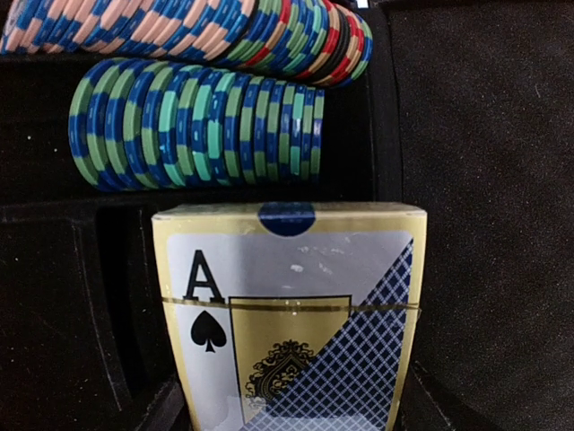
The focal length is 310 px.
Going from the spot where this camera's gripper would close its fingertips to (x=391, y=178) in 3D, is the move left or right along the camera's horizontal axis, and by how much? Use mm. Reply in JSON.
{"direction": "right", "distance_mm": 44}

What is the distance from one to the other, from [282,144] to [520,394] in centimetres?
17.2

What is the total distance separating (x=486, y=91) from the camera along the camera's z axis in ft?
0.36

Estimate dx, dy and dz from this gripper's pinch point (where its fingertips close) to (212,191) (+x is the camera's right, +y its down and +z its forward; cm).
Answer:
(-2.6, -5.9, 0.5)

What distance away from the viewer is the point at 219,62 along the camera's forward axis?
9.2 cm

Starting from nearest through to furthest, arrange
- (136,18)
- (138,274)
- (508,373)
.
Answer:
(136,18), (138,274), (508,373)

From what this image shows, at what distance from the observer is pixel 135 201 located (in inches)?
3.23

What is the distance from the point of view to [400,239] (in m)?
0.07

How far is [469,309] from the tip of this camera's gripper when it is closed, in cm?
9.2

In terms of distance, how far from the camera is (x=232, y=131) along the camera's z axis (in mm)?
86

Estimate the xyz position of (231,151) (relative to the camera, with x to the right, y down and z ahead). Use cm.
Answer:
(-1.7, -1.8, 8.9)

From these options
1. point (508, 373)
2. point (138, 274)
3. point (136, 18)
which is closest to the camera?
point (136, 18)

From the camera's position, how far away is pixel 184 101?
7.7cm

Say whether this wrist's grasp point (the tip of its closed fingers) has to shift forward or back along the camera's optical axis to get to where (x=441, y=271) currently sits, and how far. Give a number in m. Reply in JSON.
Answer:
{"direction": "forward", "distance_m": 0.038}

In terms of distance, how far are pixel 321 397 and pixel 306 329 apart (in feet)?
0.08

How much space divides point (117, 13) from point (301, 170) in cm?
7.9

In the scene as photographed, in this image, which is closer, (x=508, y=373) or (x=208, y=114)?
(x=208, y=114)

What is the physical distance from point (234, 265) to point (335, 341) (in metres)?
0.03

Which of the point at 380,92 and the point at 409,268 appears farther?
the point at 380,92

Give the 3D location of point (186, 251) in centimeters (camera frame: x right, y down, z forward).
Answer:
(-2.3, 0.9, 6.7)

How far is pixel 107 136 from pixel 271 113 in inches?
1.99

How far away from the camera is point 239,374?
0.07 meters

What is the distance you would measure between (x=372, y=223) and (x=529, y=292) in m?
0.11

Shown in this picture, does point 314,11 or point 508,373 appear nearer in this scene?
point 314,11

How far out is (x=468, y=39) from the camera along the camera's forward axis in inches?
4.35

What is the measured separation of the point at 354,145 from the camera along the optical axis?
126mm

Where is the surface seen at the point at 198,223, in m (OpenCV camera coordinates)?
(-0.020, 0.002, 0.066)
